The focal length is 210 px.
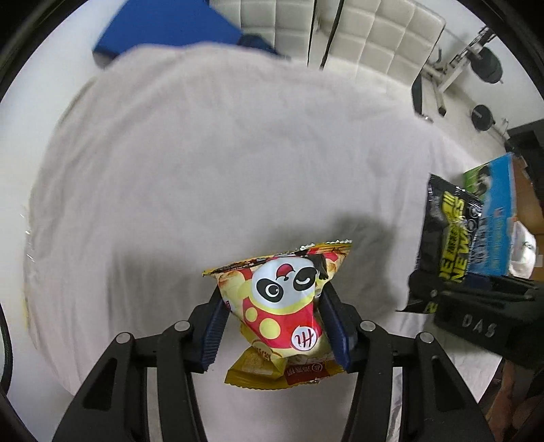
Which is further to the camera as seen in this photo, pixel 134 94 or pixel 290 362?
pixel 134 94

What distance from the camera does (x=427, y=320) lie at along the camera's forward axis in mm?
206

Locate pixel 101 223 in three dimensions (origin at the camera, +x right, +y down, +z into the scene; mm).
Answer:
(-227, -10, 206)

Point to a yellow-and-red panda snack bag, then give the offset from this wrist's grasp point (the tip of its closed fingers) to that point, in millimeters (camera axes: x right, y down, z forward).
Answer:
[282,302], offset (4, -3, -41)

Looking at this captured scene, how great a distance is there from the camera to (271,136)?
22.8cm

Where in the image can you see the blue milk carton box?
[496, 217]

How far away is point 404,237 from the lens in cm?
22.0

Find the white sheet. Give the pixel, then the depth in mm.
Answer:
(204, 153), 223 mm

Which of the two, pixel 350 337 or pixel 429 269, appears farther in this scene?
pixel 429 269

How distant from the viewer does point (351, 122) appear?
23.3cm

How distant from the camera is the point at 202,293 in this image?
0.678 feet

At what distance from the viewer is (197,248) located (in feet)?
0.695

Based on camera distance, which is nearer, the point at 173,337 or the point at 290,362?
the point at 173,337

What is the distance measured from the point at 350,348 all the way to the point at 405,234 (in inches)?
8.15

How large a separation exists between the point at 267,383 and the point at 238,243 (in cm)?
14.6

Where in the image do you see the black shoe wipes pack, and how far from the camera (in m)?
[446, 237], 0.115 m

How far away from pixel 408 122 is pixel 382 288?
24.5 cm

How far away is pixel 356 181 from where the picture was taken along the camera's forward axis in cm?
22.6

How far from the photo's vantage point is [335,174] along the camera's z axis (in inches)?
8.91

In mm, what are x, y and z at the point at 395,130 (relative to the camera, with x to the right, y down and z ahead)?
(173, -142, 234)

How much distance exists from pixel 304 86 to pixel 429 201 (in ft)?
0.739
